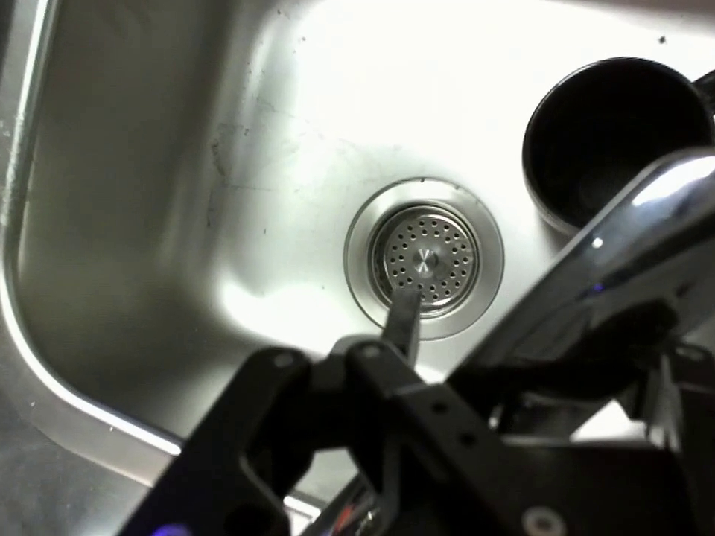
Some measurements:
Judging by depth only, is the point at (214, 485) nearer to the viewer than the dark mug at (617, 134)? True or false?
true
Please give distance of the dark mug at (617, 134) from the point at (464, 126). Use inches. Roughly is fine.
about 5 inches
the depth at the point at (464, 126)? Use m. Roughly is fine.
about 0.39 meters
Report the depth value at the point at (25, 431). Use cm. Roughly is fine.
about 33 centimeters
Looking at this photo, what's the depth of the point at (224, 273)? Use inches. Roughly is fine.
about 18 inches
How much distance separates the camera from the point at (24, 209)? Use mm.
about 330 millimeters
